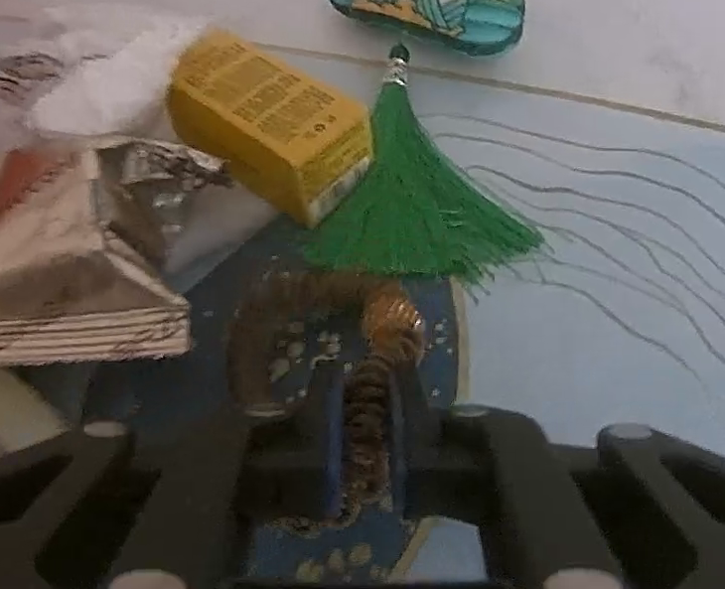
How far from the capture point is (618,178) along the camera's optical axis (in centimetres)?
22.7

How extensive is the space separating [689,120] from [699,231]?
51mm

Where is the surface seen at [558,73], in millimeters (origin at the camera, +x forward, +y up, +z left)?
(256, 80, -73)

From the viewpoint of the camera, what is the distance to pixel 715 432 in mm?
178

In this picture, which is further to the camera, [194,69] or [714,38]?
[714,38]

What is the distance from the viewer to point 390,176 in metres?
0.231

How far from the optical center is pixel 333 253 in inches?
8.57

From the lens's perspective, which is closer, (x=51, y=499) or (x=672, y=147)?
(x=51, y=499)

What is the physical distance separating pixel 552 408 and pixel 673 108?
0.418 ft

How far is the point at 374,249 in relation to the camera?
0.217 meters

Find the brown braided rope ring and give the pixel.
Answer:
(359, 421)

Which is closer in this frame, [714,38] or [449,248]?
[449,248]

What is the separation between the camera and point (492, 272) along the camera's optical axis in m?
0.211

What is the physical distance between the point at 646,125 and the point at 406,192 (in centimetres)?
9.0

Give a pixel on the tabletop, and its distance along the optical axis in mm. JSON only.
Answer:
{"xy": [680, 4], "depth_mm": 277}

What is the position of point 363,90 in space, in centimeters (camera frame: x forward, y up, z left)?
(25.9, 7.3, -0.1)

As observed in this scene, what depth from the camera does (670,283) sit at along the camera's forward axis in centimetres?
20.5

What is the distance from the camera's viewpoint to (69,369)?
198 mm

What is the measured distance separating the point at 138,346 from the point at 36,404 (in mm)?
32
